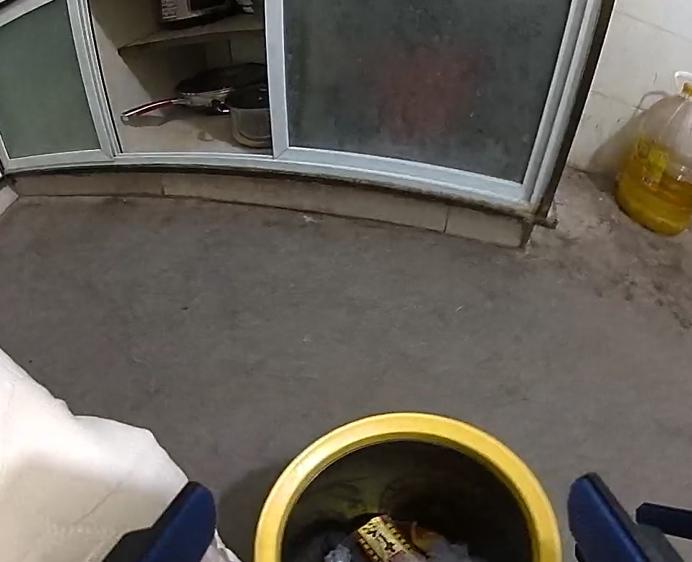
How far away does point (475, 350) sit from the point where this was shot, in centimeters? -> approx. 79.7 centimeters
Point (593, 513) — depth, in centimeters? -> approx. 8.2 centimeters
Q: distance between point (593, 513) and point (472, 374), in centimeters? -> approx. 70.5 centimeters
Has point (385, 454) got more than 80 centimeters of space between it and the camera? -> nope
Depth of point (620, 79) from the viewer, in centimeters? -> approx. 108.8 centimeters
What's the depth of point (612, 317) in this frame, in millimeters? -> approx. 863 millimeters
